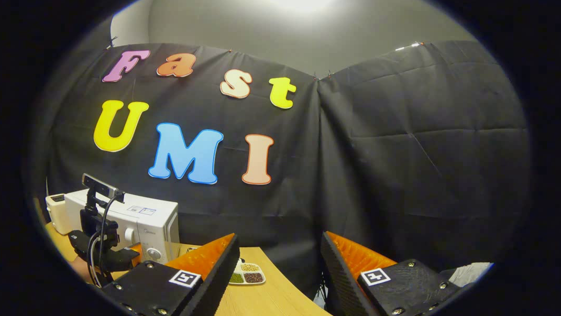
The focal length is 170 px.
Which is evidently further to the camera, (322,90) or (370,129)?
(322,90)

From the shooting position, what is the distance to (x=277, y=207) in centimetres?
90.5

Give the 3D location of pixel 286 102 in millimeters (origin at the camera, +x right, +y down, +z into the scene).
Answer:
(37, -405, 1037)

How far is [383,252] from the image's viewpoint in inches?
20.89

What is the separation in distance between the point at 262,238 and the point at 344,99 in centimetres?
103.4

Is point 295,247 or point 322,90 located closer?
point 295,247

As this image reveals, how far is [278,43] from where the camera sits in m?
1.46

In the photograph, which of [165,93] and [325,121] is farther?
[325,121]

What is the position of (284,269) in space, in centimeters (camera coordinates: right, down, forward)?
(2.2, 72.9, 77.7)

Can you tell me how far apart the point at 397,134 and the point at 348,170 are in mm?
336

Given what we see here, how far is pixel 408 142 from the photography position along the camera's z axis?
54.2 cm

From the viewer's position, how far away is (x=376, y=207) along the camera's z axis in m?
0.63

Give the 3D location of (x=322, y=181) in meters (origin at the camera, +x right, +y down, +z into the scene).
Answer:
(0.237, 0.148, 0.904)

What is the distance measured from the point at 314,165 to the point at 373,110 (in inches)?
20.08

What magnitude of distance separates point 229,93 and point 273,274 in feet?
3.40

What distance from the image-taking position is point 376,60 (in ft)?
2.34

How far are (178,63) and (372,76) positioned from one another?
113.3 centimetres

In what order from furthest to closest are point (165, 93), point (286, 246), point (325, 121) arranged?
point (325, 121) > point (286, 246) > point (165, 93)

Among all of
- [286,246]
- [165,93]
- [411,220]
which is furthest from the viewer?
[286,246]

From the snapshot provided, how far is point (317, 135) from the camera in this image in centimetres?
104.6

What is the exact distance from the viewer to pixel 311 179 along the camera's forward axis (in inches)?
39.27

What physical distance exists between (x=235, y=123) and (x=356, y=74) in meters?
0.80

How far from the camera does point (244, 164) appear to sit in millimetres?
868
